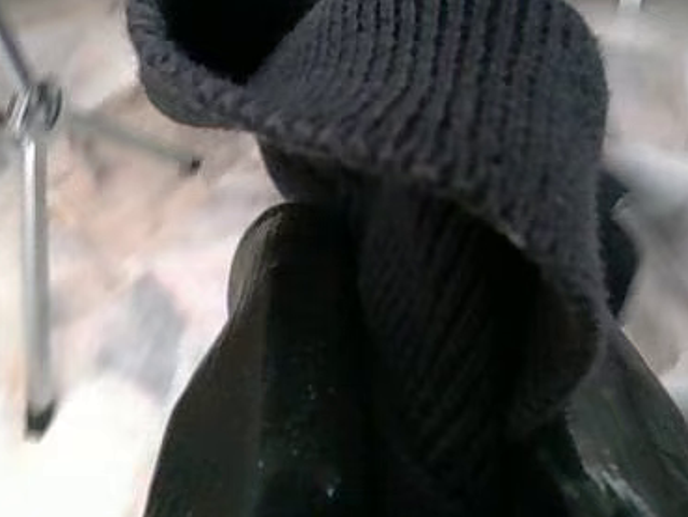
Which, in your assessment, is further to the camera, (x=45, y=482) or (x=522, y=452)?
(x=45, y=482)

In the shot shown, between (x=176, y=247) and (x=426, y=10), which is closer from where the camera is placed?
(x=426, y=10)

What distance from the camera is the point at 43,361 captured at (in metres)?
0.875

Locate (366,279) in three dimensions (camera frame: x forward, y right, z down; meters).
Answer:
(0.067, 0.002, 0.002)

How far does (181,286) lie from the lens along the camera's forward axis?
101.5cm

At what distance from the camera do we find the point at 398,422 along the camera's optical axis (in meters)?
0.062

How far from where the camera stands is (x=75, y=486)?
85.7cm

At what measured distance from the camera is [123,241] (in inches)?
42.25

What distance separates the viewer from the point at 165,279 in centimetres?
102.4

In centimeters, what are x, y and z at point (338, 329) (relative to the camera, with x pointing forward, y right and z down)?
(6.5, 0.0, 0.6)

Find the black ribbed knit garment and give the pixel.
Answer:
[416, 116]

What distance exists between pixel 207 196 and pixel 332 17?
1.078 metres

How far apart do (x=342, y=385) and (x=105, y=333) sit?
0.968 m

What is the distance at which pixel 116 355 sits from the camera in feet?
3.135

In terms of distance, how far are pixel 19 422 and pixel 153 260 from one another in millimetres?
265

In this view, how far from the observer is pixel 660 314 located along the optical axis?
939 mm

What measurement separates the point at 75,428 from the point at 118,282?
0.688 feet

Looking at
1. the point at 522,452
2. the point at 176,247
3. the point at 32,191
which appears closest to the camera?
the point at 522,452
